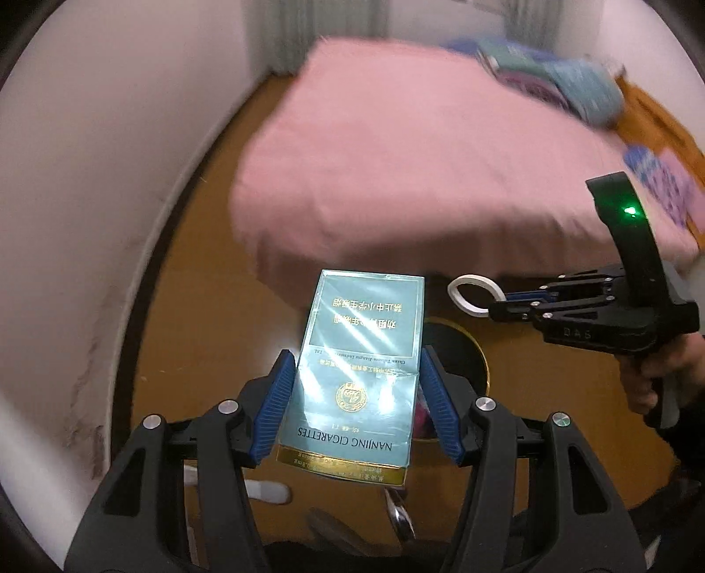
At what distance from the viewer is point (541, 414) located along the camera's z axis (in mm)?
609

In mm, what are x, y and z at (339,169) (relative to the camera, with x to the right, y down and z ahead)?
(-29, -221, 477)

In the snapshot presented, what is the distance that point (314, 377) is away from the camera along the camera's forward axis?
114 mm

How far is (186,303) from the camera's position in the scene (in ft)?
2.580

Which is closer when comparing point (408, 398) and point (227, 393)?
point (408, 398)

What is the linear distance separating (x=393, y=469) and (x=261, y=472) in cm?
67.5

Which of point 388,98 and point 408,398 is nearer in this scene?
point 408,398

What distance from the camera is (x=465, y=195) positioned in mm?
444

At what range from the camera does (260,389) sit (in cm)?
8.7

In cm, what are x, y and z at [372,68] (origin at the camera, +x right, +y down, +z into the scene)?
(7.9, -96.2, 90.7)

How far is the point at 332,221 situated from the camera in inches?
16.73

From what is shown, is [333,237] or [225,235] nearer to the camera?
[333,237]

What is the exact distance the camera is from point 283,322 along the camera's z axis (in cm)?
76.8

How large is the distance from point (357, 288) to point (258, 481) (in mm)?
678

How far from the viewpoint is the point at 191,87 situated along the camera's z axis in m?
0.858

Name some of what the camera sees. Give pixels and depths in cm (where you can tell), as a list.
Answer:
- pink cover (419, 154): 52.6 cm
- ring (474, 293)
- white wall (88, 176)
- teal cigarette box (359, 366): 11.5 cm
- brown wood floor (212, 309): 78.0 cm

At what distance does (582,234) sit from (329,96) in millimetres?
803

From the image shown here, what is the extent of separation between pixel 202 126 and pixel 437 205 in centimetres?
132.7
